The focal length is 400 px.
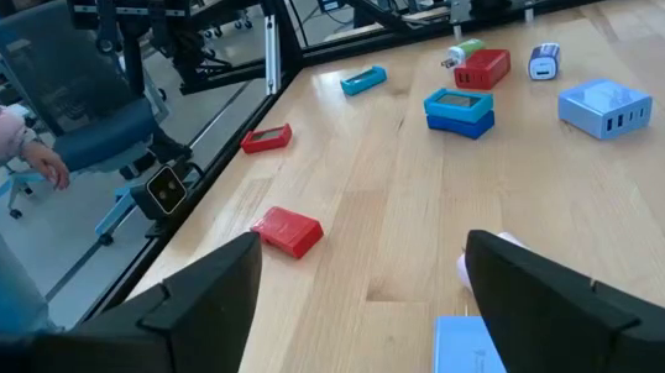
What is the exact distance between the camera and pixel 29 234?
8.305 feet

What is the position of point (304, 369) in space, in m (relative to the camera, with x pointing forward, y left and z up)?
(0.255, 0.018, -0.116)

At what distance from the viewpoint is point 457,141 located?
0.41 meters

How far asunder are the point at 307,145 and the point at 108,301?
0.28 m

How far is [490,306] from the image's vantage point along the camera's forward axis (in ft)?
0.31

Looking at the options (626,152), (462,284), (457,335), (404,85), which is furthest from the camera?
(404,85)

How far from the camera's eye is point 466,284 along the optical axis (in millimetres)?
266

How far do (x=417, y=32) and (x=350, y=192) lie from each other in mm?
419

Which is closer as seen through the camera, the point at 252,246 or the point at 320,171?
the point at 252,246

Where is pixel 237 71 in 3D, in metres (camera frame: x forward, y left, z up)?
(0.844, 0.200, 0.244)

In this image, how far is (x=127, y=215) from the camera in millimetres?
2378

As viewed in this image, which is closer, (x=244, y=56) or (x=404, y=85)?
(x=404, y=85)

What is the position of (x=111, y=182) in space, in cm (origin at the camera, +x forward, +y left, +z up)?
(279.7, 154.6, 3.1)

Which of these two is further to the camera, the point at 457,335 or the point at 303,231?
the point at 303,231

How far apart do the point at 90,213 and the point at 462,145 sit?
2.67m

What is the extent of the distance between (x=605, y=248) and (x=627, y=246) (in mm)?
13

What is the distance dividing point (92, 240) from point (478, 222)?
2404 mm

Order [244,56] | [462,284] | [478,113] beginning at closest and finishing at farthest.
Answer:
[462,284] → [478,113] → [244,56]

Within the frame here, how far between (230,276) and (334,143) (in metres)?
0.41

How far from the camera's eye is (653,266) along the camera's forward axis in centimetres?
23.9

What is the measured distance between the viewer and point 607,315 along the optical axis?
0.06m

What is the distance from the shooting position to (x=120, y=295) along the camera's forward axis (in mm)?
365

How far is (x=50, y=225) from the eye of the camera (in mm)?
2552
